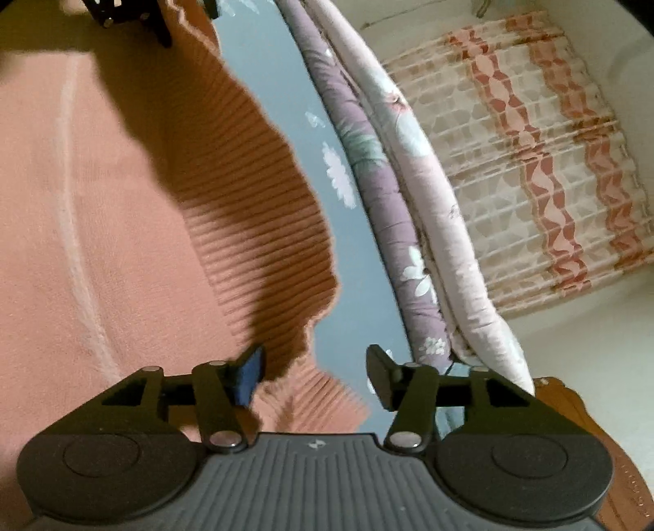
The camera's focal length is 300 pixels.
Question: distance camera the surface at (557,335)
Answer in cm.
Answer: About 167.3 centimetres.

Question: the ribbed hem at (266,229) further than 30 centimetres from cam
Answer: No.

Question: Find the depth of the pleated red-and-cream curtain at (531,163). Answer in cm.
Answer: Close to 167.1 centimetres.

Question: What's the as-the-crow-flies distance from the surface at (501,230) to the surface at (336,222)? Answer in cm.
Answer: Around 193.5 centimetres.

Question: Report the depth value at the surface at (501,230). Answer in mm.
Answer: The depth is 1860 millimetres.

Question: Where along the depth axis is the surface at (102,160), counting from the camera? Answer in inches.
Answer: Its depth is about 4.4 inches.

